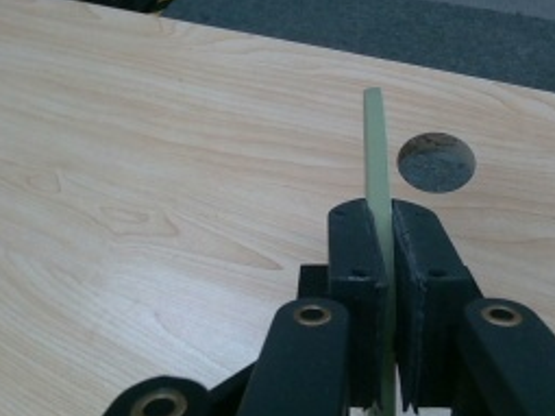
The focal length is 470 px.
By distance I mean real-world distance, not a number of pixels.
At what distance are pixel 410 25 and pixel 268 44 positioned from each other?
1.02 m

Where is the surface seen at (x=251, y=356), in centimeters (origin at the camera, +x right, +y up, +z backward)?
(-1.3, -7.8, -25.1)

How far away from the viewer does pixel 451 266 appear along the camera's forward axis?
76mm

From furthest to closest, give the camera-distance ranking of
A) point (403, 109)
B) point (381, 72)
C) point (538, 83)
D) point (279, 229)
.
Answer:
point (538, 83), point (381, 72), point (403, 109), point (279, 229)

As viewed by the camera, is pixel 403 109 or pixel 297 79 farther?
pixel 297 79

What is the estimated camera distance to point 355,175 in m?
0.30

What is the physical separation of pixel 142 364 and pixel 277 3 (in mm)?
1370

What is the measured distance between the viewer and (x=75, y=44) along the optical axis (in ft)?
1.43

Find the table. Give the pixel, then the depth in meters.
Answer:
[94, 166], 0.350 meters

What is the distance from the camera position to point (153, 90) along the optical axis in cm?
38.4

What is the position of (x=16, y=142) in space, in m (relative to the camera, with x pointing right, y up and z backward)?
(-0.193, 0.049, -0.379)

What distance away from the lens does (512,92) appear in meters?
0.32

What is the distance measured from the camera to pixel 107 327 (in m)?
0.28

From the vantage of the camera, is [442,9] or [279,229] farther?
[442,9]

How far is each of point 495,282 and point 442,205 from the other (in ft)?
0.18

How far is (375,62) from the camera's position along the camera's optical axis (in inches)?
14.05

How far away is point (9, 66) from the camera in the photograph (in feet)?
1.43

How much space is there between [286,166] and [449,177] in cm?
10.7
